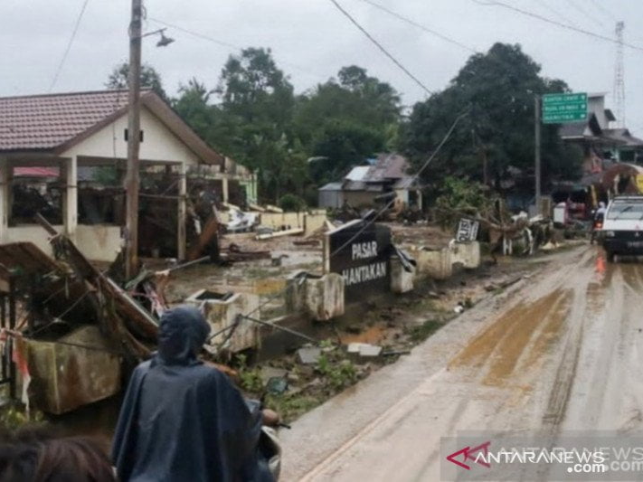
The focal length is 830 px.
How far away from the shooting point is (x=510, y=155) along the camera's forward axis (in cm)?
3753

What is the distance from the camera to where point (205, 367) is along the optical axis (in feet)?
12.0

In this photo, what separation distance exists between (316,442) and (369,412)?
1.05 metres

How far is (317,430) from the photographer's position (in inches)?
303

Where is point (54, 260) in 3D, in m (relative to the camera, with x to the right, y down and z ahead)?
(-2.44, 0.18, 7.60)

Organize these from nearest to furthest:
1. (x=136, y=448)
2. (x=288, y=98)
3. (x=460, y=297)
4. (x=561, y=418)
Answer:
(x=136, y=448)
(x=561, y=418)
(x=460, y=297)
(x=288, y=98)

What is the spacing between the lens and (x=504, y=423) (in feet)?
24.6

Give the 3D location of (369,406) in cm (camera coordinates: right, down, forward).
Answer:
(49, 170, 849)

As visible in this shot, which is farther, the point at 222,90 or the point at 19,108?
the point at 222,90

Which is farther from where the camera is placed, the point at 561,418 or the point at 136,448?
the point at 561,418

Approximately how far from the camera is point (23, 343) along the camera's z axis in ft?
24.2

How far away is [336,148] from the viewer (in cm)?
5715

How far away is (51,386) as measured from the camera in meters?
7.32

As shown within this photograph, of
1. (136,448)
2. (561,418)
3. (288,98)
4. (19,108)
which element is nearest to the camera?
(136,448)

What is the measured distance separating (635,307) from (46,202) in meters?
14.1

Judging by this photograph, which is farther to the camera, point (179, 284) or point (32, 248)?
point (179, 284)

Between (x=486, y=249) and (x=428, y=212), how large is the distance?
18067mm

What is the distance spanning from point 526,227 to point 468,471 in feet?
67.2

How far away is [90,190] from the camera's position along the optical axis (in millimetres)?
20050

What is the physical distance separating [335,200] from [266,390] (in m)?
44.6

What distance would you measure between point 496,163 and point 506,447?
3128cm

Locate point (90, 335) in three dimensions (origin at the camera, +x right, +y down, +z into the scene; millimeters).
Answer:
(-2183, 890, 7858)

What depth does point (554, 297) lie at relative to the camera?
15.9m
